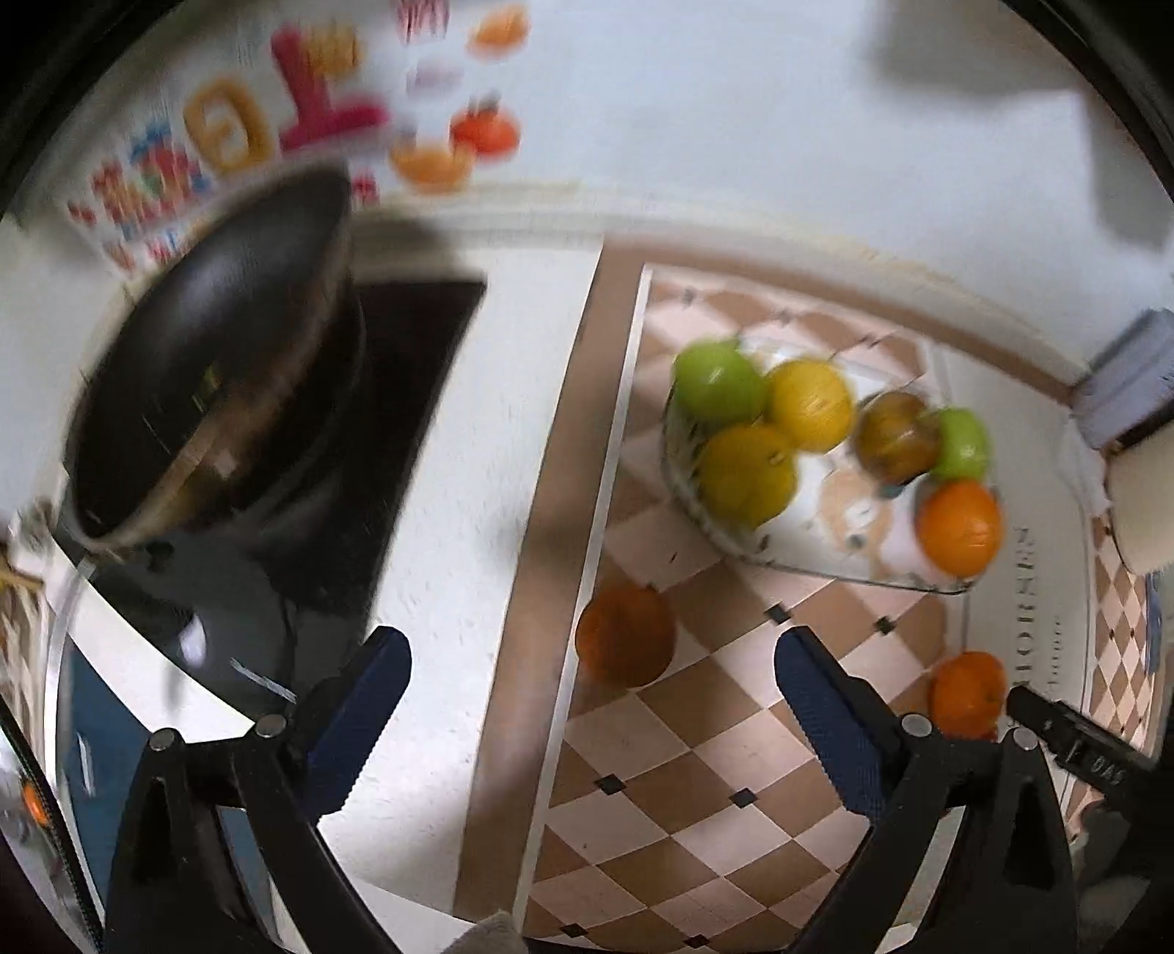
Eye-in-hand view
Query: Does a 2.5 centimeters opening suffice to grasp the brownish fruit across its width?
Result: no
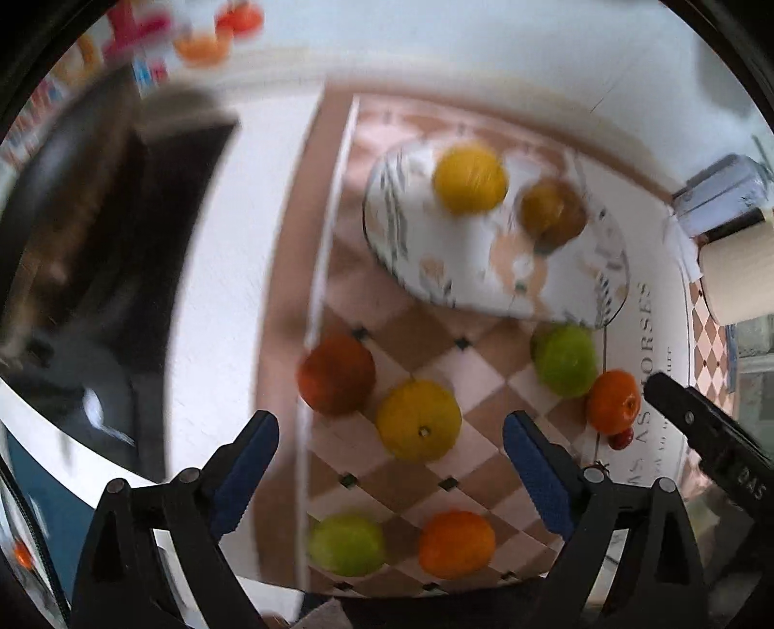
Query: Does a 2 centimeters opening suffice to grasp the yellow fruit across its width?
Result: no
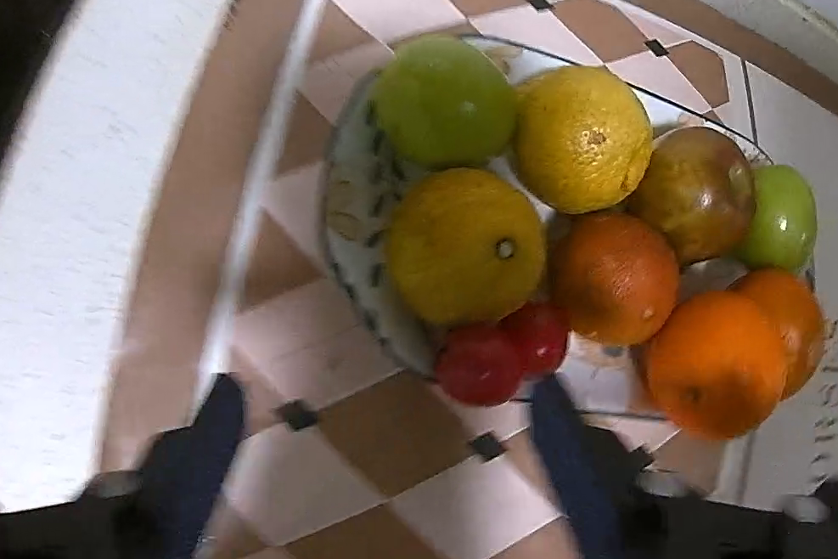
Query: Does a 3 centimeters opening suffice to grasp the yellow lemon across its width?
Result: no
